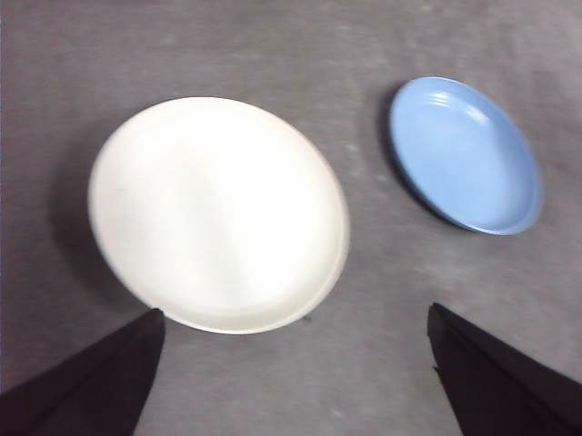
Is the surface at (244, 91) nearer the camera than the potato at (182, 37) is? Potato not visible.
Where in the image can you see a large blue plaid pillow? Large blue plaid pillow not found.
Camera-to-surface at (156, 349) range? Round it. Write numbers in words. Twelve centimetres.
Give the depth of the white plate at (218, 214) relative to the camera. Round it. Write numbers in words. Thirty-five centimetres.
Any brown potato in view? Nope.
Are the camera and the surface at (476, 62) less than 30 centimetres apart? Nope.
